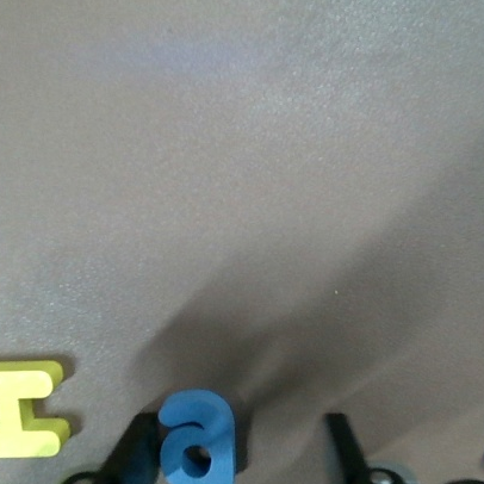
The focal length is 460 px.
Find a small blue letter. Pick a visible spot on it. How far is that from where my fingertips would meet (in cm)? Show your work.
Where the fingertips would meet: at (240, 432), depth: about 16.4 cm
Small blue letter: at (198, 416), depth: about 14.8 cm
Forward = object depth - fingertip depth = 14.8 - 16.4 = -1.6 cm
Right of the fingertips: about -1.2 cm
Down from the fingertips: about -1.1 cm
Distance = sqrt(forward^2 + right^2 + down^2) = sqrt((-1.6)^2 + (-1.2)^2 + (-1.1)^2) = 2.3 cm
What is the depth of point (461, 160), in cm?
13.9
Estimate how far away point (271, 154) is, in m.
0.140
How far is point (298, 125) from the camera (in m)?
0.139
